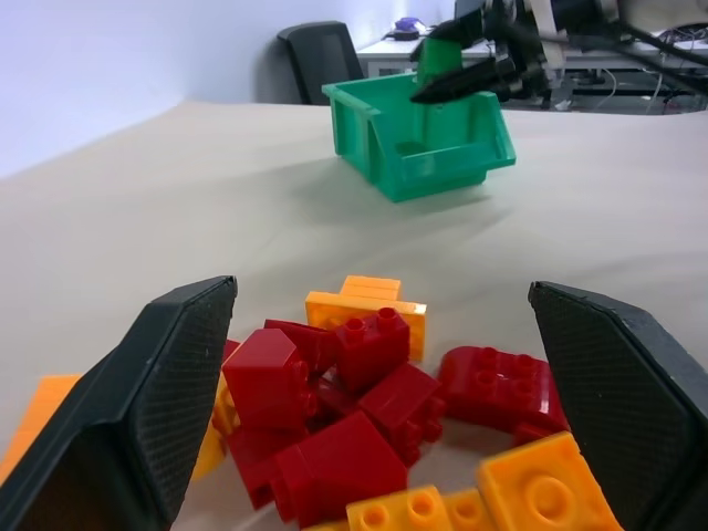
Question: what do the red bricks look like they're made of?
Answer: hard, shiny plastic

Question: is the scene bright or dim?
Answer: bright and evenly lit

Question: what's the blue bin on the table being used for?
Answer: the bin is green, not blue

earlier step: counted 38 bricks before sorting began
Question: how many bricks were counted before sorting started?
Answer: 38 bricks were counted before sorting began.

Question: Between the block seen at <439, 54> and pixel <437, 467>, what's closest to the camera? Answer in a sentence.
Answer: Pixel <437, 467> is in front.

